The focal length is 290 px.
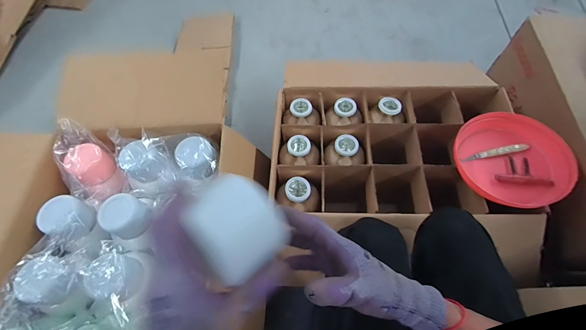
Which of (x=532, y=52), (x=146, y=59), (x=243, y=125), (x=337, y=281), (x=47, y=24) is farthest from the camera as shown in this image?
(x=47, y=24)

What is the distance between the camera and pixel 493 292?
0.416 m

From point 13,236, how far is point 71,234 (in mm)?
152

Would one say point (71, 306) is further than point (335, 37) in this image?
No

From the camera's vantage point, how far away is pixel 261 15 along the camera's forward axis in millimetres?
1339

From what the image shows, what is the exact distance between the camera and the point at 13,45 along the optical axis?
1.151 m

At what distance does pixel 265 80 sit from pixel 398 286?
39.72 inches

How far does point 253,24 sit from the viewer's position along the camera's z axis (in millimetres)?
1286

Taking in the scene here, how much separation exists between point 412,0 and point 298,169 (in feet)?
3.890

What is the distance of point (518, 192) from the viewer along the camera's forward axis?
1.984 ft

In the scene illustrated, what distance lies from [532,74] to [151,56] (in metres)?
1.003

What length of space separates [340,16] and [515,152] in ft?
3.169

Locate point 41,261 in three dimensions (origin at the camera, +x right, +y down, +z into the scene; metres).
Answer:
(-0.480, 0.184, 0.548)

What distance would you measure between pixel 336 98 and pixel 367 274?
598 mm

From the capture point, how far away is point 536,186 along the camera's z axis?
1.972 feet

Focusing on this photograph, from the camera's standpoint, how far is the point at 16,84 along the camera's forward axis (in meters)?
1.173

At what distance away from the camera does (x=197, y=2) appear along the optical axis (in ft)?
4.721

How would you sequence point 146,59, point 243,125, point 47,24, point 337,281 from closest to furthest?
point 337,281 < point 146,59 < point 243,125 < point 47,24

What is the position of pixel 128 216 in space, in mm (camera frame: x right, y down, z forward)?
(-342, 106, 596)

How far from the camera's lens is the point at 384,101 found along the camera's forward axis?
76.9cm

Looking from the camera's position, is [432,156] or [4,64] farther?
[4,64]

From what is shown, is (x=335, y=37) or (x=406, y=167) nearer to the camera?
(x=406, y=167)

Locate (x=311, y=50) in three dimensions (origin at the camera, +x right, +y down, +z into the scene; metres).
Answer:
(0.081, -0.496, 1.253)
